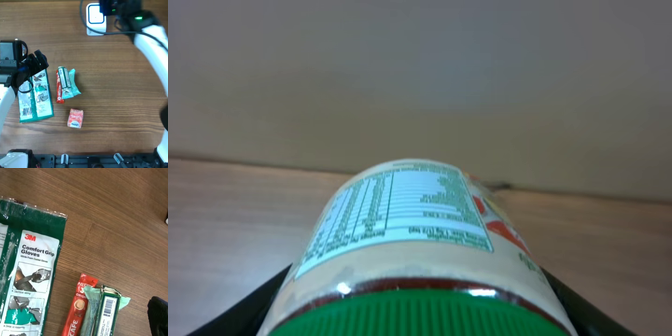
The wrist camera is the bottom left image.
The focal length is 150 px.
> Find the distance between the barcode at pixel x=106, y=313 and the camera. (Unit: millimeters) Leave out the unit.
203
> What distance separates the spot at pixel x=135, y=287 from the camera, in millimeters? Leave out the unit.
310
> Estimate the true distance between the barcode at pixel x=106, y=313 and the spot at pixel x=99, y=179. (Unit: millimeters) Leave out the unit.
234
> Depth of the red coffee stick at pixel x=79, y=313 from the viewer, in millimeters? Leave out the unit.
249
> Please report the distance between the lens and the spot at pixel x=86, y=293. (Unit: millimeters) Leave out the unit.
248
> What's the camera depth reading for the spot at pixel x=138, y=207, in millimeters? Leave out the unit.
324
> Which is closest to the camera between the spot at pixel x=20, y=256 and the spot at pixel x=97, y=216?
spot at pixel x=20, y=256
